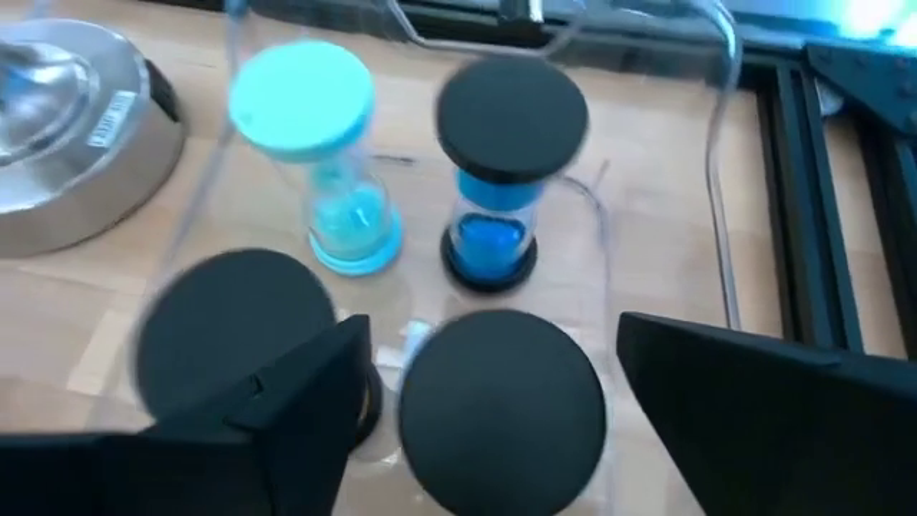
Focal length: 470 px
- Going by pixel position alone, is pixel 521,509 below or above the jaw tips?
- Below
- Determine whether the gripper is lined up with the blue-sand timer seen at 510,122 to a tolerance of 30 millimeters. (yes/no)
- No
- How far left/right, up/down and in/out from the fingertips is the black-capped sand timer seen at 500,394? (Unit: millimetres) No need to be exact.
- Left: 1 millimeter, down: 10 millimeters, back: 9 millimeters
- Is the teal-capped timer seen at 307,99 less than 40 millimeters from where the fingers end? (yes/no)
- No
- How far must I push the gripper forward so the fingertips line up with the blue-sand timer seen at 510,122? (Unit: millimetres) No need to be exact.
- Roughly 46 millimeters
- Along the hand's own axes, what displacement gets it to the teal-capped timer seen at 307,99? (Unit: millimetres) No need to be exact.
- Left: 56 millimeters, up: 51 millimeters, forward: 54 millimeters
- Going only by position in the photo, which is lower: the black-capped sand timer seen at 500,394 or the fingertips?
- The black-capped sand timer seen at 500,394
